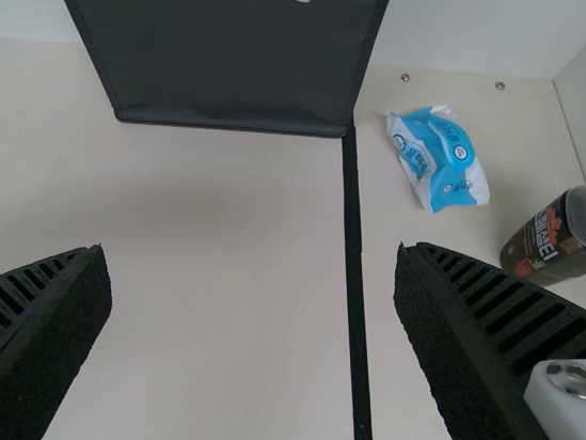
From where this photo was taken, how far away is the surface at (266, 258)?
Maybe 46.0 cm.
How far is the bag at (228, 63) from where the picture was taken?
I'd say 44.4 cm.
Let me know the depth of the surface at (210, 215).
Estimated at 47.7 cm.
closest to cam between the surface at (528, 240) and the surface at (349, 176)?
The surface at (528, 240) is closest.
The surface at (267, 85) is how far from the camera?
Estimated at 47.1 cm.
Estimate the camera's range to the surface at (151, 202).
47.7 cm.
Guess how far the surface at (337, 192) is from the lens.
I'd estimate 50.6 cm.
